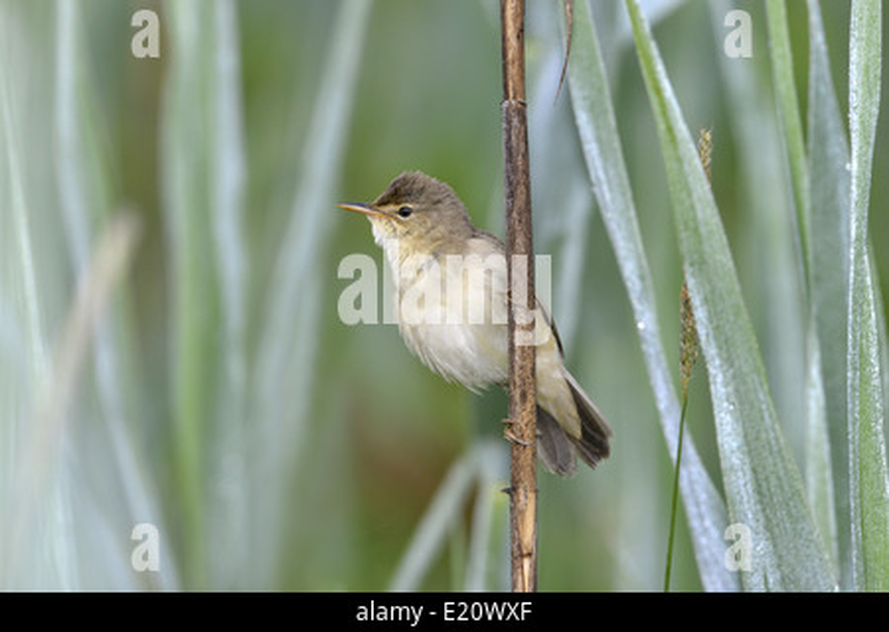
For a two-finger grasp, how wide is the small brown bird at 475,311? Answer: Maybe 3.8 cm.
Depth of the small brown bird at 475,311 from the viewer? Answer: Around 60.1 cm.
